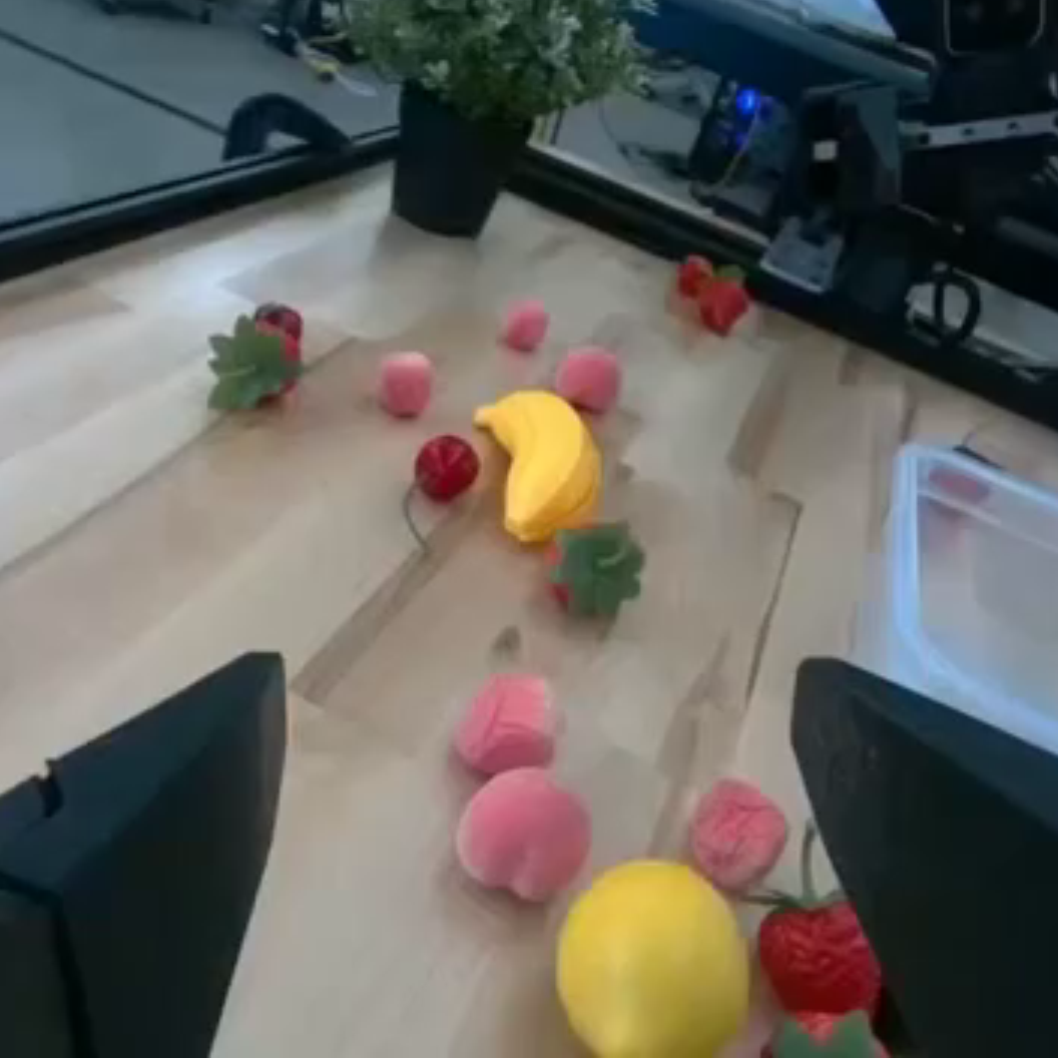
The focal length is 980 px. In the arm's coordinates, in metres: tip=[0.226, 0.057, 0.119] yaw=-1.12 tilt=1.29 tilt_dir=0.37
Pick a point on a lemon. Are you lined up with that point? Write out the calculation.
Lemon: at (650, 960)
Going straight down, the gripper lands: below the picture
Offset right in the picture ≈ 0.054 m
Offset up in the picture ≈ 0.027 m
Picture right, in the arm's axes = (cos(yaw), sin(yaw)) = (cos(-1.12), sin(-1.12)) = (0.436, -0.900)
Picture up, in the arm's axes = (-sin(yaw), cos(yaw)) = (0.900, 0.436)
Move = offset right × picture right + offset up × picture up = 0.054 × (0.436, -0.900) + 0.027 × (0.900, 0.436) = (0.048, -0.037) m
Target = tip + move = (0.226, 0.057) + (0.048, -0.037) = (0.274, 0.020) m
Distance to move = √(0.048² + (-0.037)²) = 0.061 m
Lined up (within 0.02 m)? 0.061 ≥ 0.02, so no
